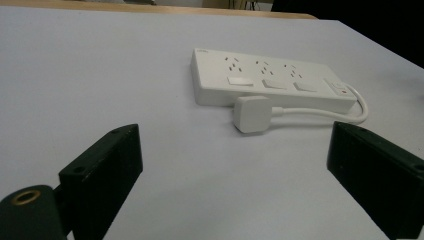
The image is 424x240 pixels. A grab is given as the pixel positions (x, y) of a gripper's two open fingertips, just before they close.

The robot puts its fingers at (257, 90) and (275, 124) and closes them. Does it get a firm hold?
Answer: Yes

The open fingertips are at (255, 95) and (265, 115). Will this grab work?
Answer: Yes

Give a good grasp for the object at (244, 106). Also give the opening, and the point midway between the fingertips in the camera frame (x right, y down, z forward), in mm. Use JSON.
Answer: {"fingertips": [[242, 86], [261, 127]], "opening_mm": 61, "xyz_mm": [40, -15, 219]}

